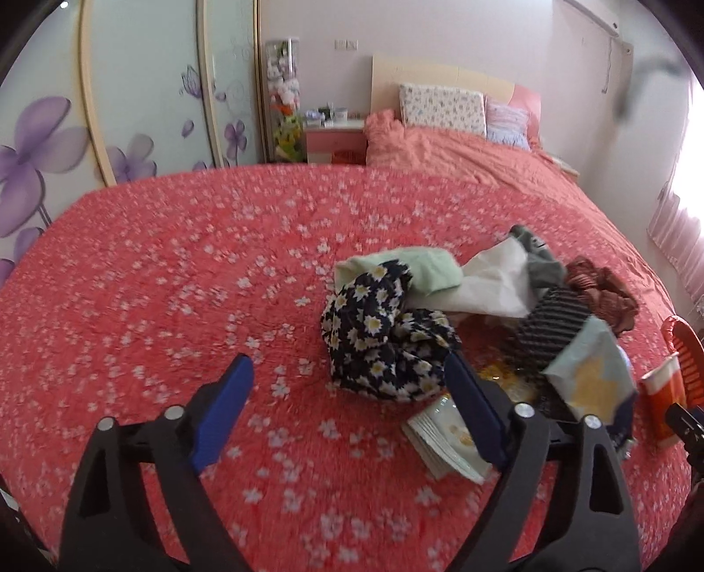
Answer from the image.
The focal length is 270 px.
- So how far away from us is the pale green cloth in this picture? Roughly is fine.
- 0.16 m
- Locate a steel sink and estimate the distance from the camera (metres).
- I can't find the steel sink in this picture.
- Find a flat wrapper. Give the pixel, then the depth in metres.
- (x=440, y=436), 0.13 m
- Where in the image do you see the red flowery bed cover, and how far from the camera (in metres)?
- (x=175, y=282), 0.21 m
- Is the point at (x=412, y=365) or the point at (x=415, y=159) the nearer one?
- the point at (x=412, y=365)
